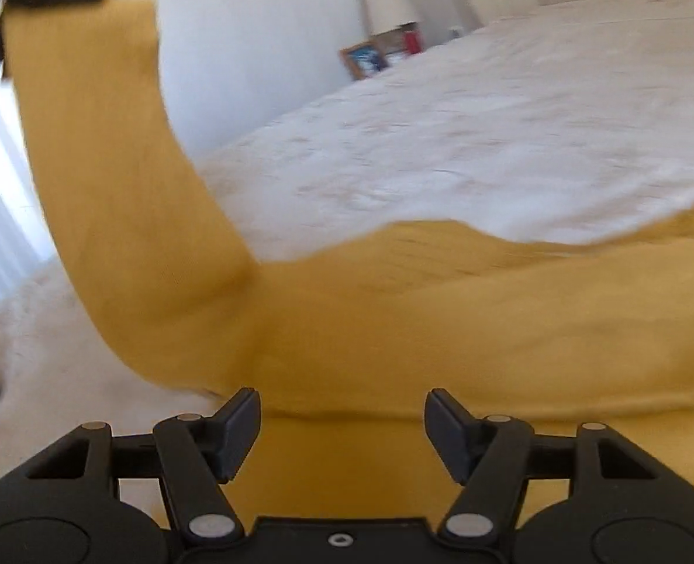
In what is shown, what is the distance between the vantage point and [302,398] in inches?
9.07

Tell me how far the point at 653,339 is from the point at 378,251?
210 millimetres

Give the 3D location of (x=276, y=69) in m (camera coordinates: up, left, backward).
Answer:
(0.807, 0.264, -1.499)

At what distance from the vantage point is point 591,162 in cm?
32.9

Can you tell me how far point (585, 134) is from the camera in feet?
1.248

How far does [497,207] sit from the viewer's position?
32.6 cm

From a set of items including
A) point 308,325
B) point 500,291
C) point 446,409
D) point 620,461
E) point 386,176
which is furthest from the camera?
point 386,176

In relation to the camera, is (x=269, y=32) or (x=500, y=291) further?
(x=269, y=32)

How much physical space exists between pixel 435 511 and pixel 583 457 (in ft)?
0.314

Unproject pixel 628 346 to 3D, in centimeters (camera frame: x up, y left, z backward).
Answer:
(-2.8, -13.1, -17.1)

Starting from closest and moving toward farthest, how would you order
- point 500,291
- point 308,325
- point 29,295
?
point 500,291 < point 308,325 < point 29,295

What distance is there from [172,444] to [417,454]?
124mm

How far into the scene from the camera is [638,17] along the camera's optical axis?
0.644m

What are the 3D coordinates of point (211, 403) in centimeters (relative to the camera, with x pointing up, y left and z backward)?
(-7.7, 8.7, -26.1)

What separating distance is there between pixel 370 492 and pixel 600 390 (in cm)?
10.8

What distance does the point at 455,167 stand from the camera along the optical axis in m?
0.408

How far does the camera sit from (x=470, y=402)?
0.187 metres

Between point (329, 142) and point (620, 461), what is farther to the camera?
point (329, 142)

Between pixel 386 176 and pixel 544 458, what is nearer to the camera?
pixel 544 458

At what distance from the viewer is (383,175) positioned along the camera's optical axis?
45.8 centimetres

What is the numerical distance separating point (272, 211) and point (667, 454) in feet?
1.475

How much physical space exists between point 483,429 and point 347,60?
1782 millimetres

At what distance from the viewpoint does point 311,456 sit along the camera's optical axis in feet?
0.650
